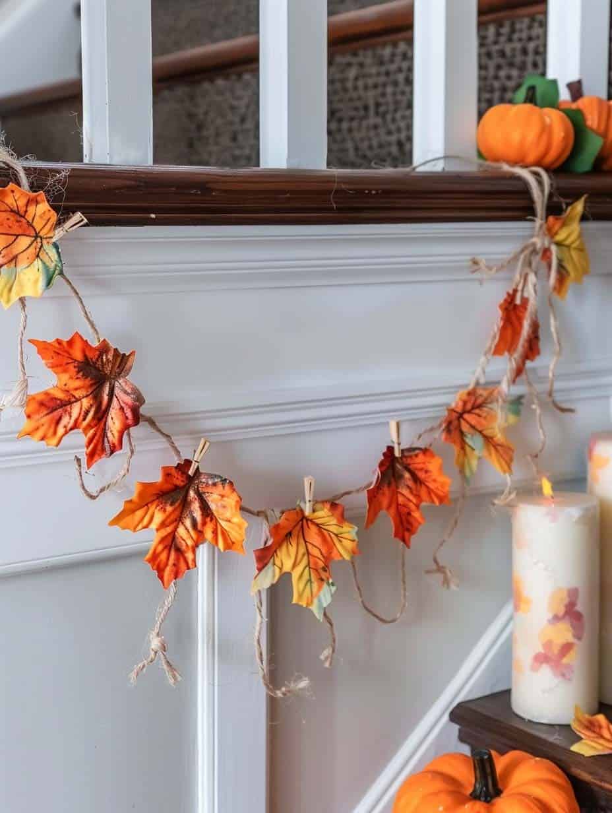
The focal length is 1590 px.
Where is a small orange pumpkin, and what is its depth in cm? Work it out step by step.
Pixel: (525, 134)
Opposite edges: (477, 130), (573, 138)
Span in pixels = √((573 − 477)² + (138 − 130)²) = 96 px
Physical span ≈ 9.3 cm
Distance from the camera = focal length × physical span ÷ span in pixels = 1590 × 9.3 ÷ 96 = 154.0 cm
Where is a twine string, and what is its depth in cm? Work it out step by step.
Pixel: (450, 532)
Opposite edges: (442, 586), (462, 477)
Span in pixels = √((462 − 442)² + (586 − 477)²) = 111 px
Physical span ≈ 10.7 cm
Distance from the camera = focal length × physical span ÷ span in pixels = 1590 × 10.7 ÷ 111 = 153.3 cm
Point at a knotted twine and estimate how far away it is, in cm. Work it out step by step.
Pixel: (159, 643)
Opposite edges: (135, 684), (173, 581)
Span in pixels = √((173 − 135)² + (684 − 581)²) = 110 px
Physical span ≈ 9.1 cm
Distance from the camera = focal length × physical span ÷ span in pixels = 1590 × 9.1 ÷ 110 = 131.5 cm
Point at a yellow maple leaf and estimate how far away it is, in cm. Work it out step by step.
Pixel: (569, 246)
Opposite edges: (564, 298), (570, 206)
Span in pixels = √((570 − 564)² + (298 − 206)²) = 92 px
Physical span ≈ 8.9 cm
Distance from the camera = focal length × physical span ÷ span in pixels = 1590 × 8.9 ÷ 92 = 153.8 cm
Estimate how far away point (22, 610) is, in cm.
131.9
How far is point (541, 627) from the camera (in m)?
1.489
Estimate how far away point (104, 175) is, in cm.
126.4
